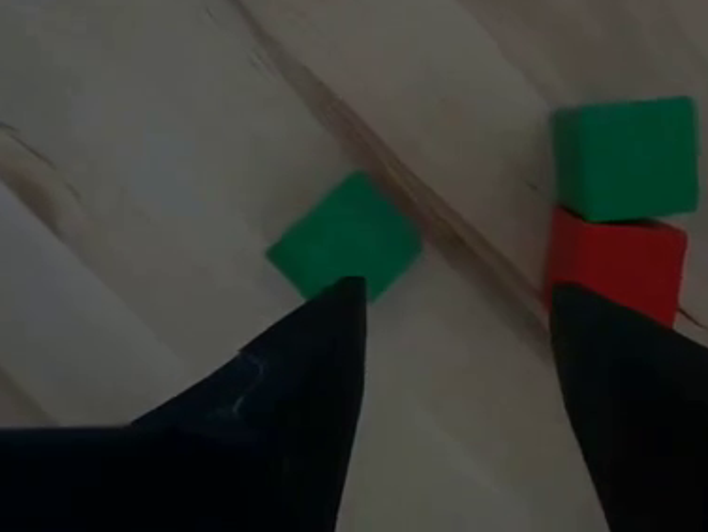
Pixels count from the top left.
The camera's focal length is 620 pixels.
To head to the green cube @ x=626, y=158, should the red block @ x=613, y=267 move down or up in the image? Up
Out of reach or not: with a 5.5 in straight-line reach from the fingertips, is the small green block @ x=348, y=237 out of reach? No
Looking at the picture, would you say the red block @ x=613, y=267 is left or right of the small green block @ x=348, y=237? Right
which way would the green cube @ x=626, y=158 have to go, left or right, to be in the middle of the frame horizontally? Left
gripper goes 1.5 in forward, fingertips past the green cube @ x=626, y=158? No
